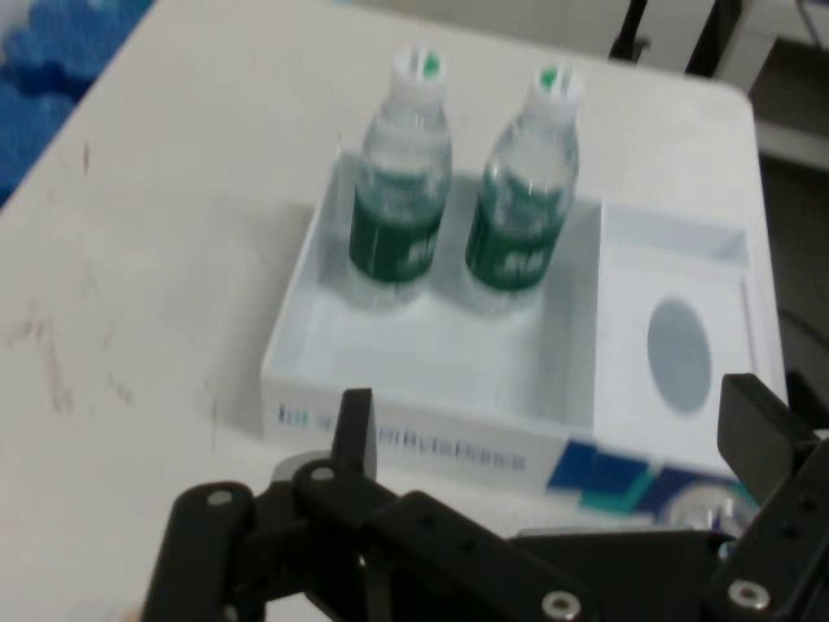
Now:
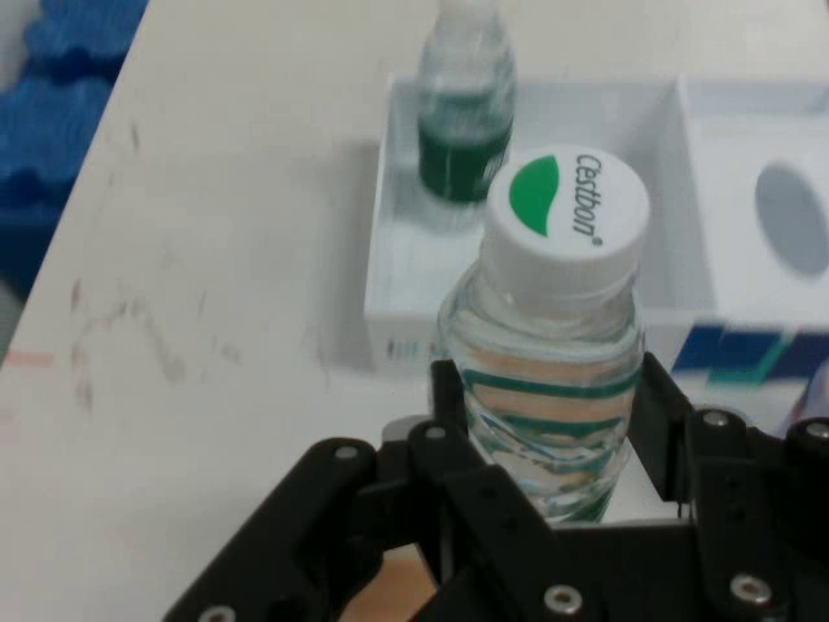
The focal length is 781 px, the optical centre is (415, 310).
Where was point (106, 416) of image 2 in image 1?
out of view
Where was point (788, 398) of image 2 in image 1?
hidden
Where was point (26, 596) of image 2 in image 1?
out of view
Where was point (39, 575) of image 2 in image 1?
out of view
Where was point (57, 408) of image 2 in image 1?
out of view
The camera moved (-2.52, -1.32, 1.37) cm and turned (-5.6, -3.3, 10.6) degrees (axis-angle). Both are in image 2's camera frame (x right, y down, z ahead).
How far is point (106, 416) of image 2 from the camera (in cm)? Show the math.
In image 1: out of view, so can't triangulate
Depth ≈ 50.9 cm
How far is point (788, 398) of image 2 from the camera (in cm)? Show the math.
In image 1: hidden, so can't triangulate
Depth ≈ 49.0 cm
